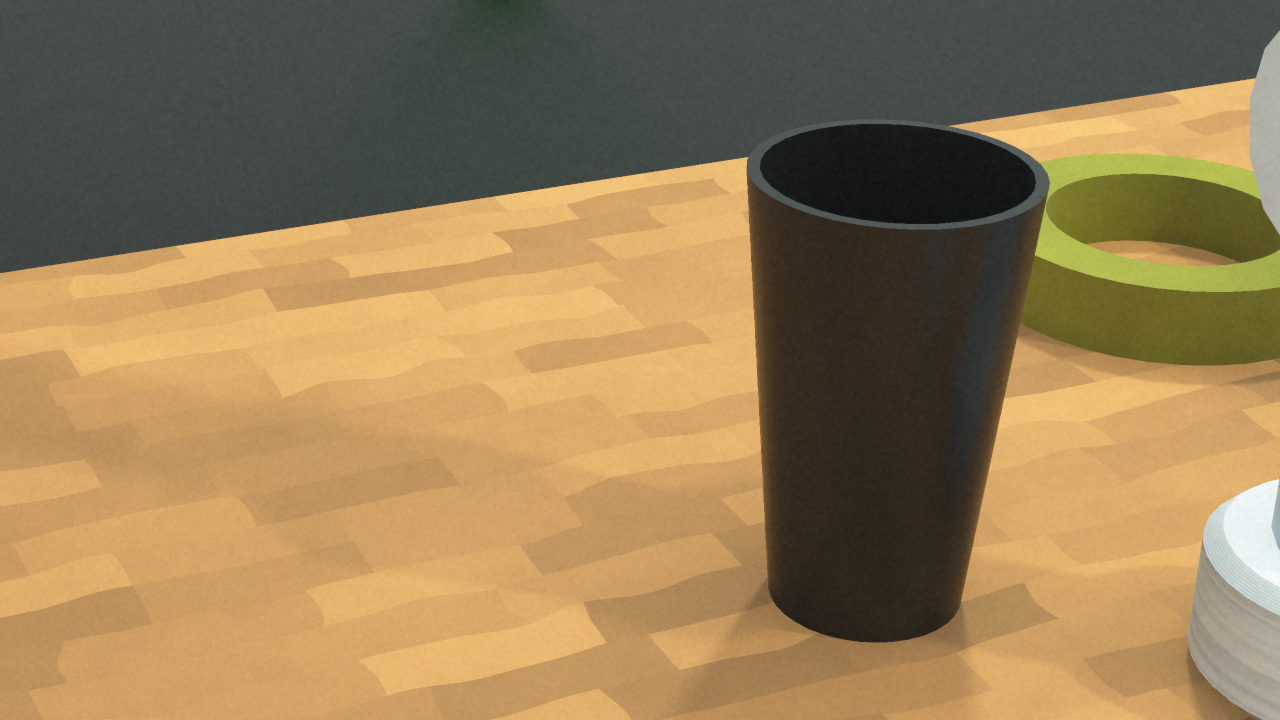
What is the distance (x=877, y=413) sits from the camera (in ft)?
1.606

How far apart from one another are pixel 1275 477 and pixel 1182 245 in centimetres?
16.0

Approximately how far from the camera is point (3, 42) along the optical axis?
3197 mm

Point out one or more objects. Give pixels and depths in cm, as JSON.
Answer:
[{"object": "cup", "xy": [883, 360], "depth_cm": 48.2}]

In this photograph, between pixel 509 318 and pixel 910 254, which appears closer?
pixel 910 254

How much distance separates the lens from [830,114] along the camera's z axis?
9.846ft

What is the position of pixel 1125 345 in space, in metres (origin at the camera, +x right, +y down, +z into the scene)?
(0.145, -0.004, 0.662)

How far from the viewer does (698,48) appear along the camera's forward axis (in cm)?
324.4

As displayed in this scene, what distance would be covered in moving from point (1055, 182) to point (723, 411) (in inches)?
6.55

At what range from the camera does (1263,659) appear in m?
0.486

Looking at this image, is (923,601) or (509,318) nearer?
(923,601)

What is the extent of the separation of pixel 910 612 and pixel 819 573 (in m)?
0.024

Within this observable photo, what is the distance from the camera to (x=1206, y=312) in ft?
2.142

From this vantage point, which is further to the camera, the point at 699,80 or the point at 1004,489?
the point at 699,80

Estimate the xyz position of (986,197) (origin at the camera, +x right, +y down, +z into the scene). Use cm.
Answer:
(8.1, -3.8, 51.7)

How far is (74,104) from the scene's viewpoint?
2.969m

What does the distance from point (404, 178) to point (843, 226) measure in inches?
91.32

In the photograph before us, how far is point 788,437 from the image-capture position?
506mm
